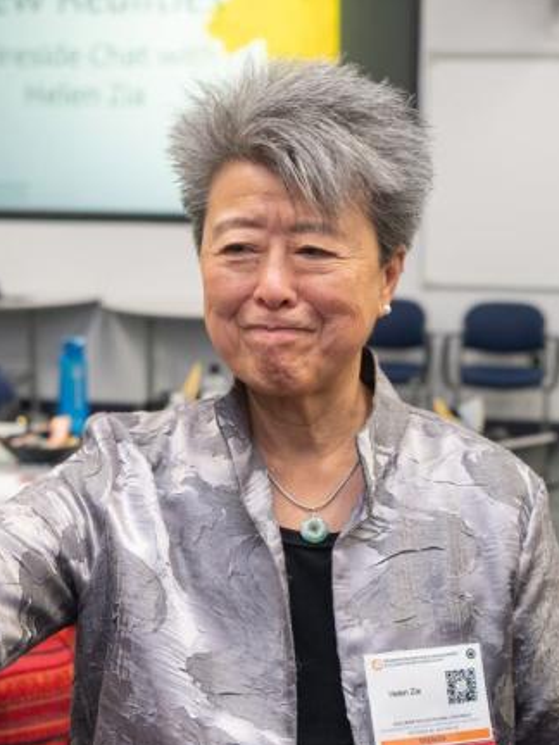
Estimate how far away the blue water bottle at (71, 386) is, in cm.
500.8
